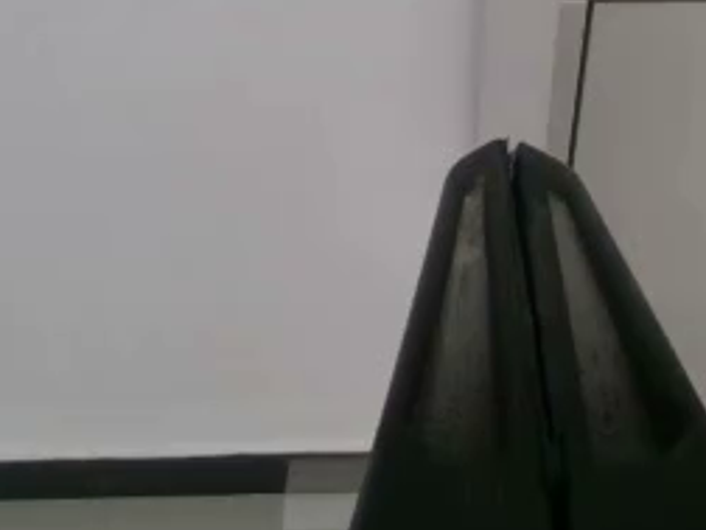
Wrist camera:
[request] How far from the camera would you say the surface at (x=273, y=402) is?
[reply] 902 millimetres
[request] Please identify which of the surface at (x=191, y=318) and the surface at (x=152, y=65) is nearest the camera.
[reply] the surface at (x=152, y=65)
[request] Is the camera closer to the surface at (x=37, y=492) than to the surface at (x=63, y=74)?
[reply] no
[request] How far is the surface at (x=32, y=130) to the surface at (x=37, y=492)?
[reply] 470 millimetres
[request] Find the real distance, not the image one, between the surface at (x=273, y=402) and the surface at (x=63, y=74).
[reply] 388 millimetres
[request] The surface at (x=152, y=65) is how far from the surface at (x=191, y=318)?
[reply] 255 millimetres
[request] For this image, determine the depth of the surface at (x=149, y=186).
[reply] 714 millimetres
[request] how far away is the surface at (x=32, y=130) from the camera in this shot
[reply] 678 millimetres
